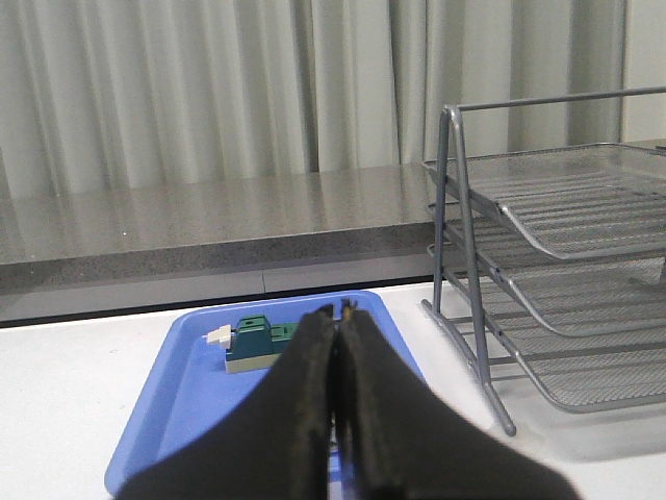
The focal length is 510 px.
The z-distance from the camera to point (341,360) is 11 cm.
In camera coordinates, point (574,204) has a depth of 54 cm.
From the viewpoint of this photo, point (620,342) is 53 cm away.
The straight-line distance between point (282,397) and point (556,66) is 141 cm.
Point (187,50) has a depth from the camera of 121 cm.
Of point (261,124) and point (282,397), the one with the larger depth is point (261,124).
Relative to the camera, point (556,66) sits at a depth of 129 cm.
